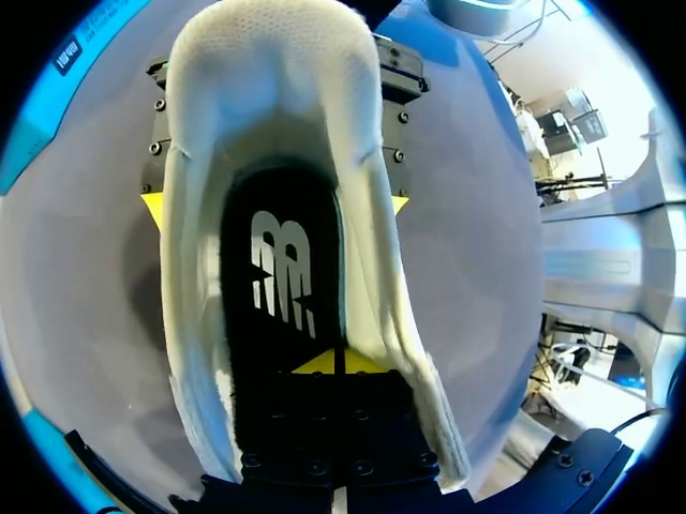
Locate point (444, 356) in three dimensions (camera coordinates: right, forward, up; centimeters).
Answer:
(9.0, 17.2, -8.2)

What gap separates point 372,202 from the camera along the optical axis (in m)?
0.065

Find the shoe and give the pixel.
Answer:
(194, 278)

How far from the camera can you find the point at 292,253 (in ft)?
0.340

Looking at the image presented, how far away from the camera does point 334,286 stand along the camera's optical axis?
0.109 m

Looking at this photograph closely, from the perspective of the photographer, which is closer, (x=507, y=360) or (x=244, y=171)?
(x=244, y=171)

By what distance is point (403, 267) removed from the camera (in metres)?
0.159

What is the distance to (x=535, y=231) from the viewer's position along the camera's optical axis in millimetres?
220

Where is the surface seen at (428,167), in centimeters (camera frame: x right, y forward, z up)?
(7.2, 16.6, 7.8)

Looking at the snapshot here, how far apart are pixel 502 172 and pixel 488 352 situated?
0.662 feet

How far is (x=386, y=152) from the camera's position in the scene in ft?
0.290

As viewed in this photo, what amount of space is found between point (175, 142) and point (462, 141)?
0.232m

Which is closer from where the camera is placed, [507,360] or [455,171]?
[455,171]

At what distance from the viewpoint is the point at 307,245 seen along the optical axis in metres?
0.104

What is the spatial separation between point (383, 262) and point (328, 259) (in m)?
0.040

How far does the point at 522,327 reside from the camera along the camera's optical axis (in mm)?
212

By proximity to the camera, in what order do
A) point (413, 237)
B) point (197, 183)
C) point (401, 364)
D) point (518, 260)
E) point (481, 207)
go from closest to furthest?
point (197, 183), point (401, 364), point (413, 237), point (481, 207), point (518, 260)

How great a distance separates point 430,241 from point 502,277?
0.108m

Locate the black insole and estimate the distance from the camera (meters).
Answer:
(284, 269), 0.103 meters
